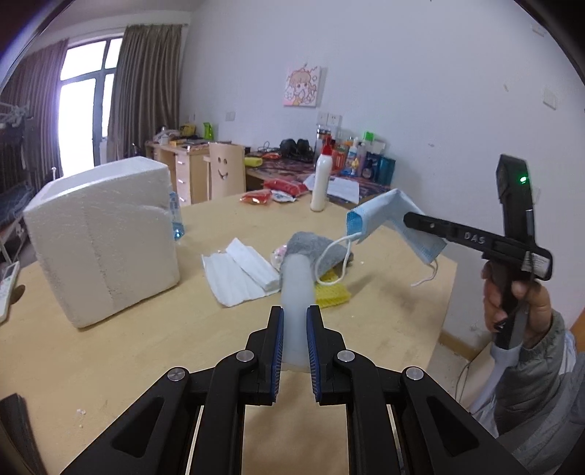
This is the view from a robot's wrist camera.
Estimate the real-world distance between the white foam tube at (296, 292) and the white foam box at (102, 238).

8.1 in

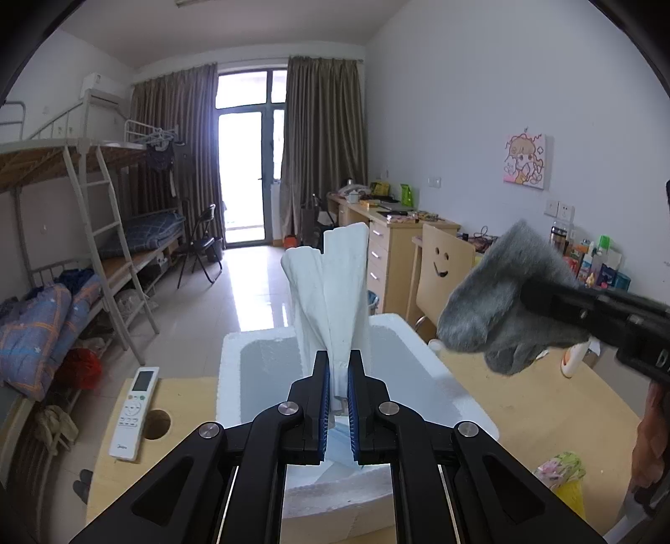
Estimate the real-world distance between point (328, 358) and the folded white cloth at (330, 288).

1.6 in

